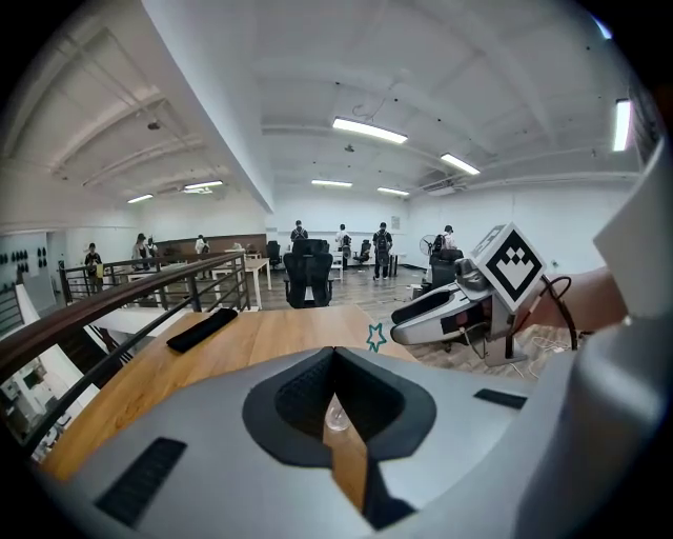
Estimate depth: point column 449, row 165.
3.3 meters.
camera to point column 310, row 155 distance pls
3.4 meters.
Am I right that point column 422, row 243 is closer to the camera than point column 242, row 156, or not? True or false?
False.
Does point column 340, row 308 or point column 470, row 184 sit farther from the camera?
Point column 470, row 184.
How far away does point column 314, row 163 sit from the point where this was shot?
3.9 meters.
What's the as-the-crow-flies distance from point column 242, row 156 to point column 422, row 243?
5.7 meters.
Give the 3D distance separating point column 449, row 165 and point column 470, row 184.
0.8 meters.
